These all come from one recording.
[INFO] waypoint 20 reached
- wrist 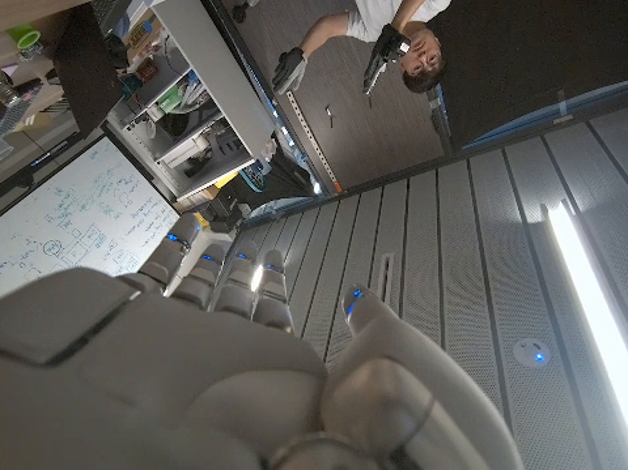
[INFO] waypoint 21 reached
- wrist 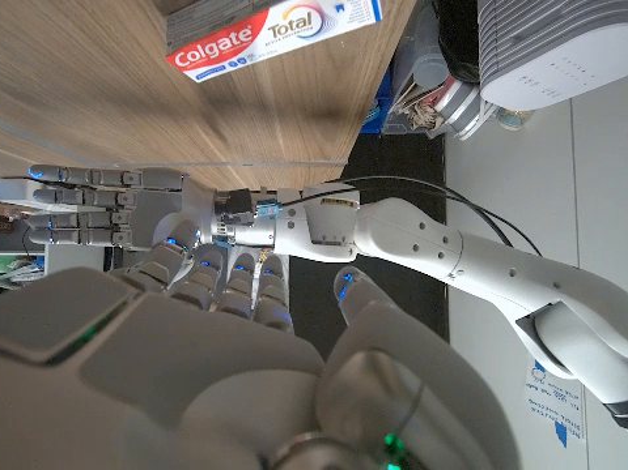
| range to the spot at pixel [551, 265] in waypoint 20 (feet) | 4 |
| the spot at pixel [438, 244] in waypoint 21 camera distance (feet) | 1 |
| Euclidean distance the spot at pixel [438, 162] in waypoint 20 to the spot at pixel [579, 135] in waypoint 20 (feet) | 2 |
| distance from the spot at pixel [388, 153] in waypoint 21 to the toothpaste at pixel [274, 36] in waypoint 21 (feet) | 6 |
